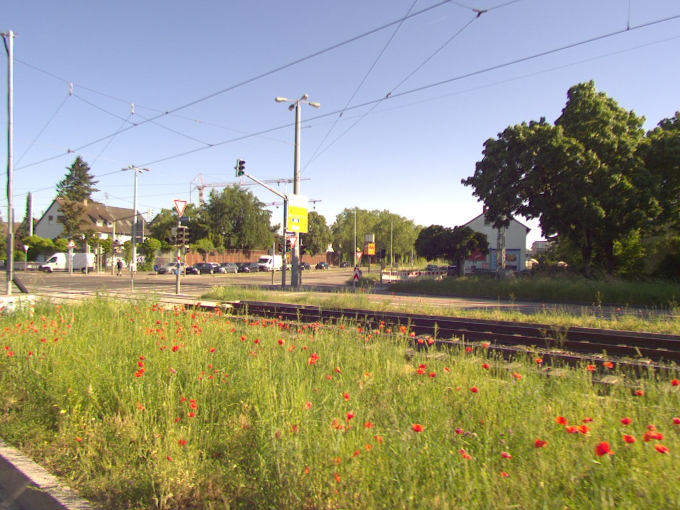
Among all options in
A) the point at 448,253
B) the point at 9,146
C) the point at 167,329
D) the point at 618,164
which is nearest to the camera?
the point at 167,329

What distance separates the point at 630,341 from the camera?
9.53 m

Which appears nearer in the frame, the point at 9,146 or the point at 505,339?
the point at 505,339

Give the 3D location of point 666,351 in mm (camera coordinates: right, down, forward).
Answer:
(5082, 1467, 7841)

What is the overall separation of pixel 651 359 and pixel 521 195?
22379mm

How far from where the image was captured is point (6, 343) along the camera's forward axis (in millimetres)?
7473

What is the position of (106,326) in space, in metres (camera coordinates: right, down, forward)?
(-3.87, 1.16, 8.36)

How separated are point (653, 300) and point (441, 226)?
22.9 meters

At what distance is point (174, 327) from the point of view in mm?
7835

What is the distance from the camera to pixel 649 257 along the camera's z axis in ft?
142

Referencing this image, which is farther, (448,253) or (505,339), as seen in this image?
(448,253)

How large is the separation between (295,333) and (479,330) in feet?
13.8

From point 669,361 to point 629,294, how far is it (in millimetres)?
16660

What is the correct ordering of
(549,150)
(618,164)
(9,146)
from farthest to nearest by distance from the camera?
(618,164), (549,150), (9,146)

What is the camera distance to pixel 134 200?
59.6 meters

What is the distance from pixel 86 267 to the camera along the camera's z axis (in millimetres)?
53158

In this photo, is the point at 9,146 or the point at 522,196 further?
the point at 522,196

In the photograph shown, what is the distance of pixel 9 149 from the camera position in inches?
419

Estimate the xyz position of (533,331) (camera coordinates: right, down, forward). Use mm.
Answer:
(4149, 1595, 10748)

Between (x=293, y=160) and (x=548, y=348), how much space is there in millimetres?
28500

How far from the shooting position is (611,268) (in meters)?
35.5

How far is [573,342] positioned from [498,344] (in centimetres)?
133

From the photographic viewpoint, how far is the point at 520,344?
925 cm
